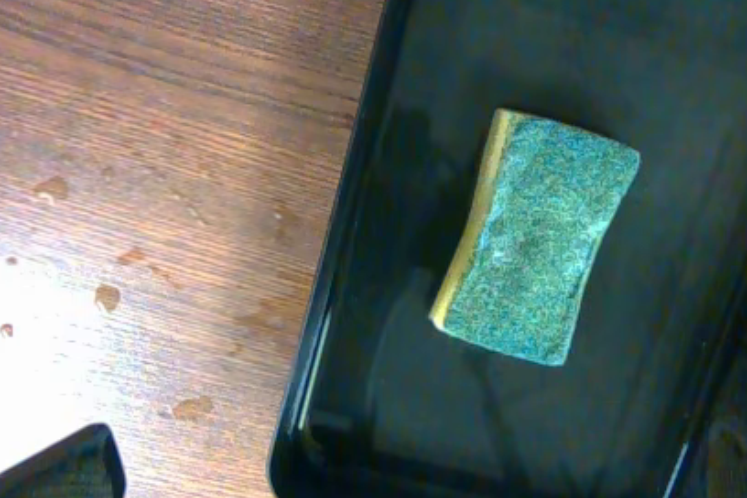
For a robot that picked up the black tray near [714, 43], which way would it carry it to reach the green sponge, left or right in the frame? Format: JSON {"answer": "left"}
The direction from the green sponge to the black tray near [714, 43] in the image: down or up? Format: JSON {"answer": "up"}
